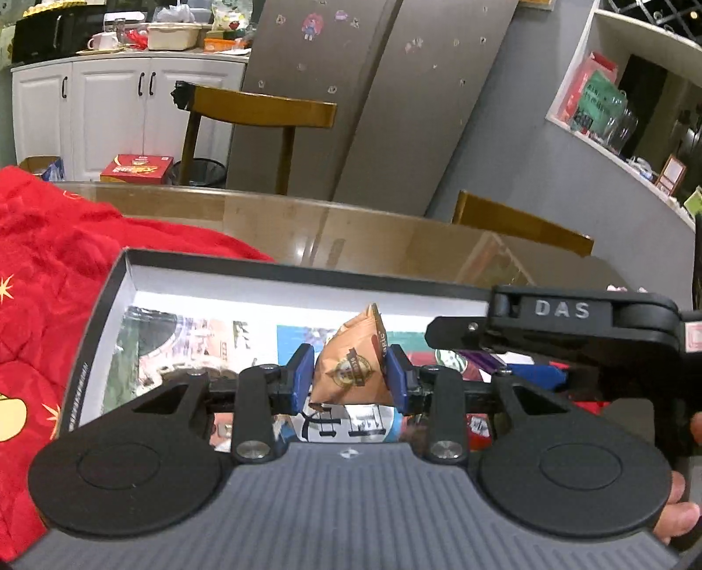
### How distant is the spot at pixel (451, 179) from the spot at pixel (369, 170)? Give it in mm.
430 millimeters.

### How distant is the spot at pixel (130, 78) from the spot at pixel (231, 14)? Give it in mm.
581 millimeters.

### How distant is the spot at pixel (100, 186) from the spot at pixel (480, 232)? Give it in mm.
563 millimeters.

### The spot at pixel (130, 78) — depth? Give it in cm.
105.0 centimeters.

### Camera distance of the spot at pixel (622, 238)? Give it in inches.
28.3 inches.

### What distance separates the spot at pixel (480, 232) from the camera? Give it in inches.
20.3 inches.

